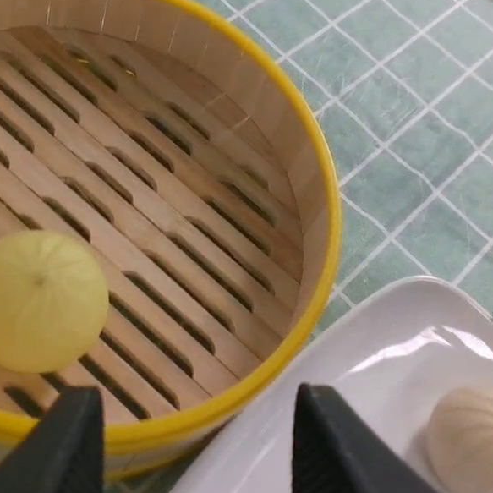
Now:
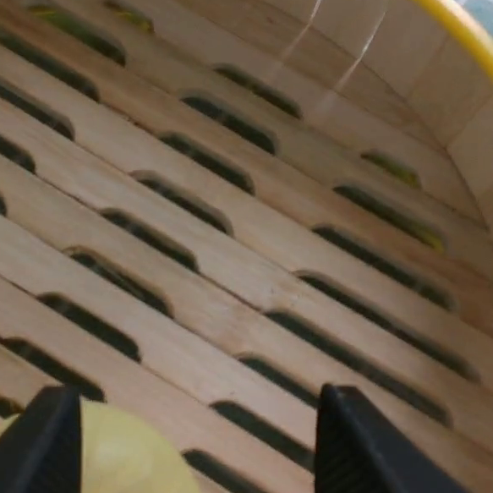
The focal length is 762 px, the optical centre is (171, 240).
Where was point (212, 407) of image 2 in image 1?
[124, 273]
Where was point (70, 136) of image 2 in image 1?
[77, 121]
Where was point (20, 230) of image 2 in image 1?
[39, 162]
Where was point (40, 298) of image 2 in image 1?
[42, 198]
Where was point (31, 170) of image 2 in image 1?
[51, 133]
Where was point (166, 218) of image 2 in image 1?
[120, 174]
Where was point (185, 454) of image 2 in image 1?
[105, 294]
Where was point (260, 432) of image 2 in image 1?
[148, 292]
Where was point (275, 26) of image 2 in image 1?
[204, 88]
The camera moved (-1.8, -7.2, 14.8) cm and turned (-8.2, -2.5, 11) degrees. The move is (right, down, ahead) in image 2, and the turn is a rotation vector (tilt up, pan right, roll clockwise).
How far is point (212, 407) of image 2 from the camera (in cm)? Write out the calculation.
In image 1: (124, 273)
Lens distortion: small
Without the rotation = (124, 273) rotated by (8.2, 2.5, -11) degrees = (154, 170)
Parallax in y = 170 - 407 = -237 px
Pixels from centre = 170 - 240 = -70 px
Depth = (focal length · move down - pixels from centre · move ahead) / parallax = (762 · (-7.2) - (-70) · 14.8) / (-237) = (-5486.4 - (-1036)) / (-237) = -4450.4 / (-237) = 18.8 cm
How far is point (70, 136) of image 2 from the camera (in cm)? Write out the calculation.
In image 1: (77, 121)
Lens distortion: small
Without the rotation = (77, 121) rotated by (8.2, 2.5, -11) degrees = (76, 25)
Parallax in y = 25 - 136 = -111 px
Pixels from centre = 25 - 240 = -215 px
Depth = (focal length · move down - pixels from centre · move ahead) / parallax = (762 · (-7.2) - (-215) · 14.8) / (-111) = (-5486.4 - (-3182)) / (-111) = -2304.4 / (-111) = 20.8 cm
